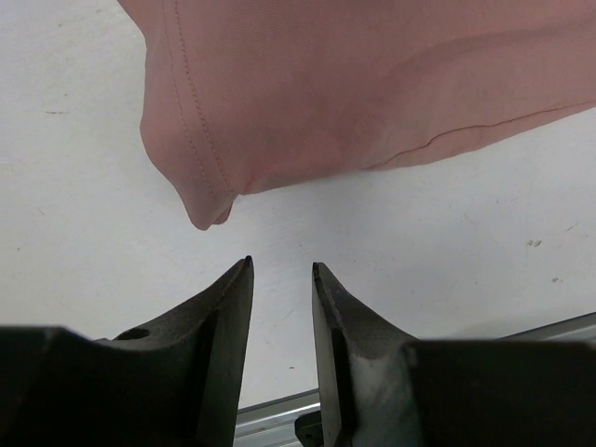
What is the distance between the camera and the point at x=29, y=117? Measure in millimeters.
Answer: ~163 millimeters.
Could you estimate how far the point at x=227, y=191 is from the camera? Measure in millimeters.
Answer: ~144 millimeters.
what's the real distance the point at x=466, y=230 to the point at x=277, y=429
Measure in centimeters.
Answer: ~23.0 centimeters.
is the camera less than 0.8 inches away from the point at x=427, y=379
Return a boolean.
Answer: False
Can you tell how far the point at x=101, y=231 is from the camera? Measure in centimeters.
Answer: ~19.7 centimeters.
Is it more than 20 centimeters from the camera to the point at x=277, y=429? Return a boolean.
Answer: True
